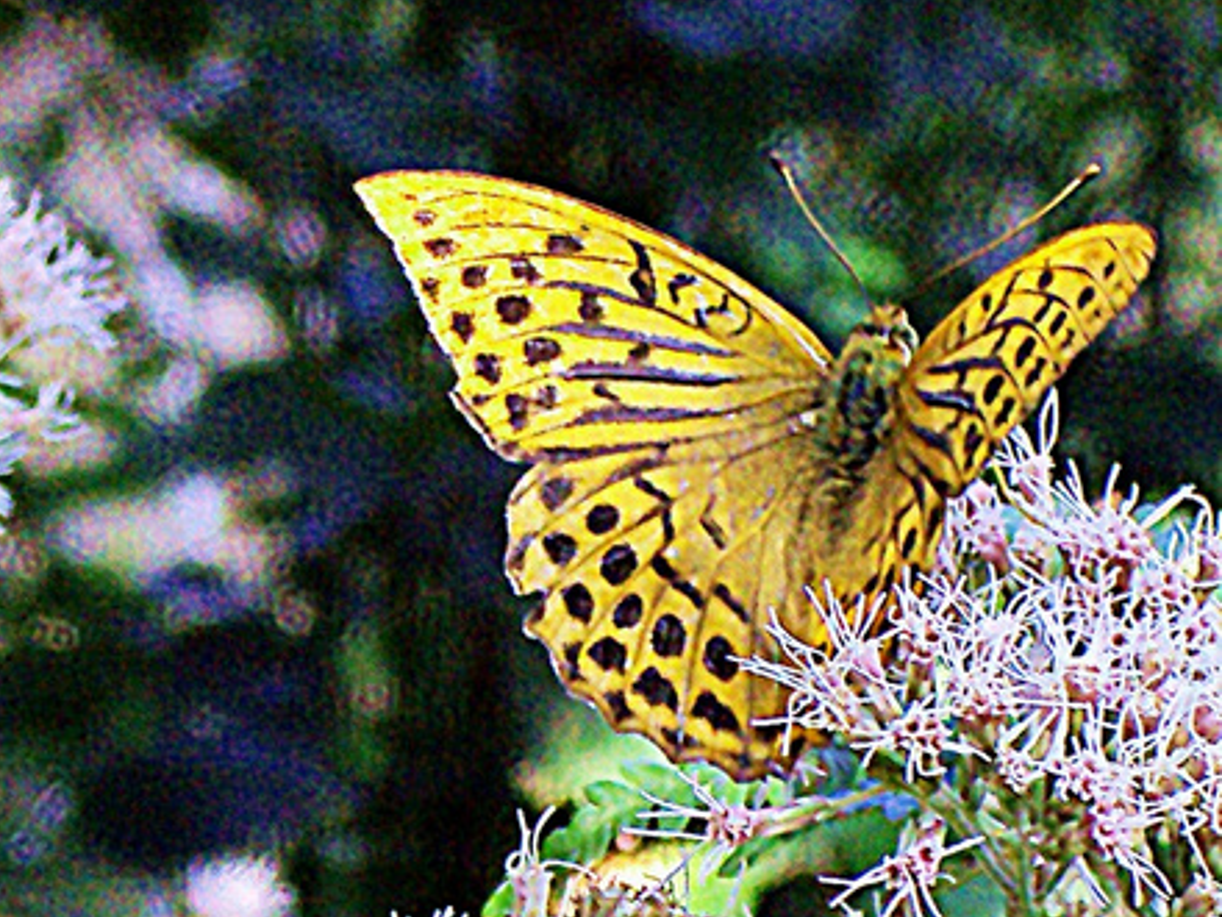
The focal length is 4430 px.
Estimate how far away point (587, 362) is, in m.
0.374
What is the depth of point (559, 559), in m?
0.370
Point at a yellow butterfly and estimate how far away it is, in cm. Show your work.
Location: (717, 437)
Endpoints: (459, 407), (987, 462)
Size in the image = √((987 − 459)² + (462 − 407)²) = 531 px
Physical size ≈ 4.5 cm
Distance = focal length × physical size ÷ size in the image = 4430 × 4.5 ÷ 531 = 37.5 cm
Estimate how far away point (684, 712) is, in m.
0.364
